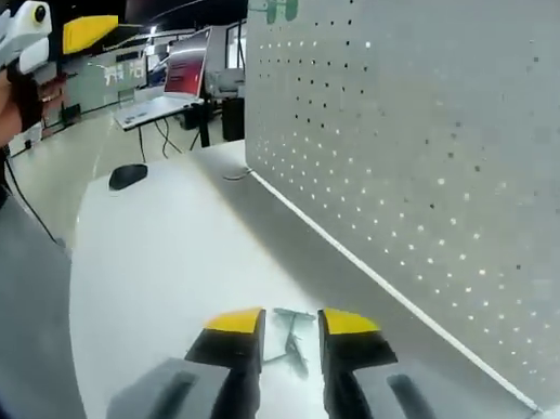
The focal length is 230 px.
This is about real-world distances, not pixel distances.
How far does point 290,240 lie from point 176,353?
20.8 cm

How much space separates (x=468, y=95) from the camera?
0.110m

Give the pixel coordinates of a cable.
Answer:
[235,178]

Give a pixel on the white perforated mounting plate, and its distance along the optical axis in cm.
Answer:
(438,109), 13.7 cm

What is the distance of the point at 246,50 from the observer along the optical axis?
336 millimetres

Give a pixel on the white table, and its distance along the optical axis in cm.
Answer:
[165, 251], 28.3 cm

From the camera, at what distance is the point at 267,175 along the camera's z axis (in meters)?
0.414

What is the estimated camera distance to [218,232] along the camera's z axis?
0.323 meters

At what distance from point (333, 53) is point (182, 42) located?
747 mm

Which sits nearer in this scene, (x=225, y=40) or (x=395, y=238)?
(x=395, y=238)

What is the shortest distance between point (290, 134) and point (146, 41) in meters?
6.245

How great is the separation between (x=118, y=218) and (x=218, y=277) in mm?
232

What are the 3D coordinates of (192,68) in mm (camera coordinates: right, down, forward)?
(-286, -448, 594)

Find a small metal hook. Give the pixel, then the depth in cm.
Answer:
(291,330), 20.3 cm

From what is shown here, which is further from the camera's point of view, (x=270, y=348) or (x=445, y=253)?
(x=270, y=348)

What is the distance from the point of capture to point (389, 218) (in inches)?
8.57

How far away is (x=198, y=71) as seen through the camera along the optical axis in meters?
0.572

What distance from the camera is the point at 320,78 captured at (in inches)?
9.10

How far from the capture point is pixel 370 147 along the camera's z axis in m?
0.210

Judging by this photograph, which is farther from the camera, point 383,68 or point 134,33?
point 134,33

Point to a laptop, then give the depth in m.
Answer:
(183,82), 0.645 m

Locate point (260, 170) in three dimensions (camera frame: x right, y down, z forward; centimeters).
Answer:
(-3.7, -7.3, 42.7)
